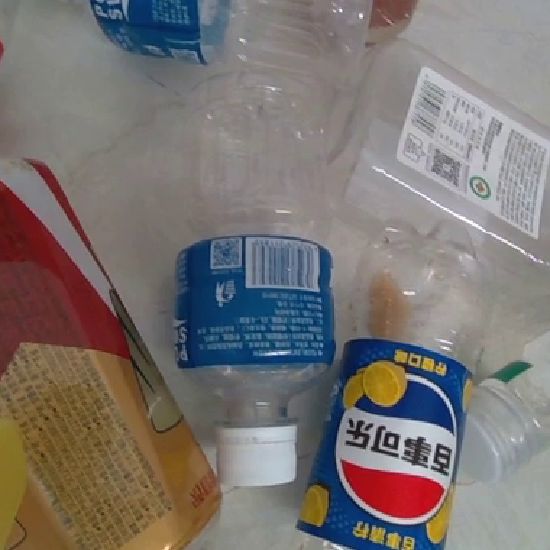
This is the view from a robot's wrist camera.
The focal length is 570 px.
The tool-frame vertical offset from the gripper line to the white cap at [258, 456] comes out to 3.5 inches down.
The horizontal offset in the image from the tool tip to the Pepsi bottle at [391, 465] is 1.2 inches right.
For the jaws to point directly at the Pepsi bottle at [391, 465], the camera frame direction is down.
